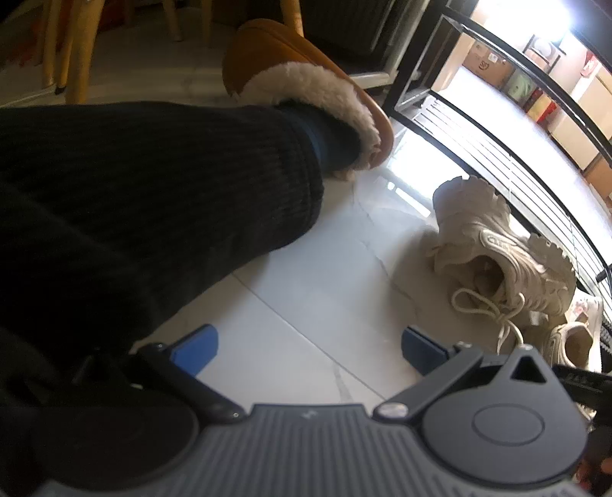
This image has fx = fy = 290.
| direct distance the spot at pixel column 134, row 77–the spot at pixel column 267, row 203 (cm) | 52.2 |
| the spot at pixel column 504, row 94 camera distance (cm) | 182.7 |
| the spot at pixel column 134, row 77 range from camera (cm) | 40.1 |
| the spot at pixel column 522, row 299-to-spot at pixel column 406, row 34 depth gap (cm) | 14.4 |
